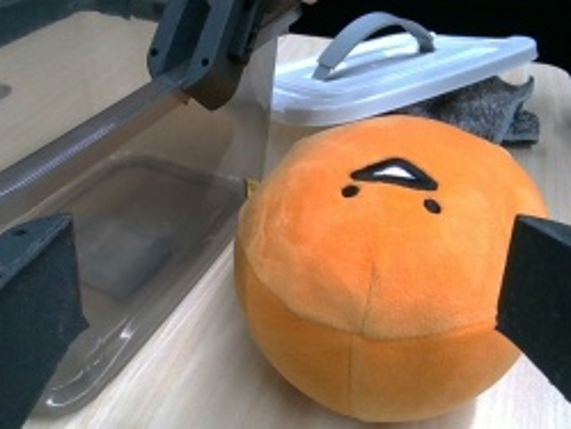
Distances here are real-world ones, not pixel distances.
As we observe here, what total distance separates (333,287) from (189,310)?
0.123 meters

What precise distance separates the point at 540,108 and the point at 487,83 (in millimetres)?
68

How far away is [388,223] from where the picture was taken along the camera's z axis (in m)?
0.157

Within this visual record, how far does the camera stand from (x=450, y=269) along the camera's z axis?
0.511ft

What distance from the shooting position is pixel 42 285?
0.250ft

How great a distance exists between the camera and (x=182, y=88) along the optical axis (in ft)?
0.567

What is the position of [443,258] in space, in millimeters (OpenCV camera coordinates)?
(47, 13, 155)

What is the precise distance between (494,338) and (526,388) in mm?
87

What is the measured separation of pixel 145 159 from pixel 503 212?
0.131 metres

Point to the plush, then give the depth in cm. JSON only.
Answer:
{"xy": [384, 262], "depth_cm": 15.4}

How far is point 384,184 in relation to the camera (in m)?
0.168

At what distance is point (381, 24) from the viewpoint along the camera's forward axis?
0.407 m

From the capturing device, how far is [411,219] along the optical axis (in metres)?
0.158

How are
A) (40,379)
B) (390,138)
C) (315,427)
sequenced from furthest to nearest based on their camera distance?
(315,427), (390,138), (40,379)

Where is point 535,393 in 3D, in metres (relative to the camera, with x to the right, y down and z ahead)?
(0.109, 0.078, 0.227)

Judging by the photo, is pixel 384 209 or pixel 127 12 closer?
pixel 384 209

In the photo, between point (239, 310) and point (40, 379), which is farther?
point (239, 310)

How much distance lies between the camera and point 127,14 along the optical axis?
1.045ft
